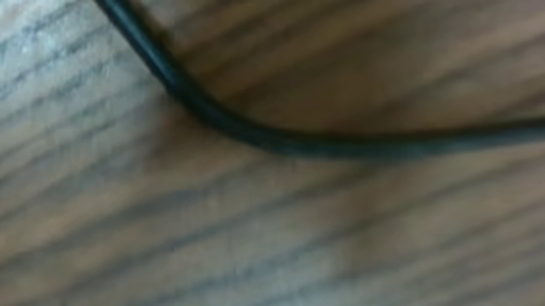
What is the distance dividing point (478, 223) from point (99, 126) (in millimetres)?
75

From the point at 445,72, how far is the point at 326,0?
2.5 centimetres

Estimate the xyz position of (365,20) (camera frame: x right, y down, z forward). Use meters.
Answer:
(0.015, -0.022, 0.115)

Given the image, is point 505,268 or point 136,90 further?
point 505,268

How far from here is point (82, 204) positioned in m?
0.114

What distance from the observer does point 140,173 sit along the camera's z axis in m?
0.114

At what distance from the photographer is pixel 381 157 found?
0.398 feet

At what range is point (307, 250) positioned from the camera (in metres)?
0.124

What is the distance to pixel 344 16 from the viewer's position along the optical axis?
0.373 ft

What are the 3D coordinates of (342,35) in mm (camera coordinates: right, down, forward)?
(11, -20, 115)

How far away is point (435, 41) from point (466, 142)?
0.76 inches

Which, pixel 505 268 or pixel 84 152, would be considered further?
pixel 505 268

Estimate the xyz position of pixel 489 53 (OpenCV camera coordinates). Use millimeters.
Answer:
(37, -17, 120)

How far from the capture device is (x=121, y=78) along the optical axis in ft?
0.359

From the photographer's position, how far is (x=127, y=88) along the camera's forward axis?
110 millimetres

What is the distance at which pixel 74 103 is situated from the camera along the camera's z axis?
109mm

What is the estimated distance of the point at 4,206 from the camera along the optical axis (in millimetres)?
111

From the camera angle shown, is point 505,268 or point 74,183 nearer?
point 74,183

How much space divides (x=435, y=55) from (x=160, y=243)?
2.36 inches

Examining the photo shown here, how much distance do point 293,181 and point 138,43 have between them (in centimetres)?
3.8

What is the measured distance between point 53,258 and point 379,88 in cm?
6.8
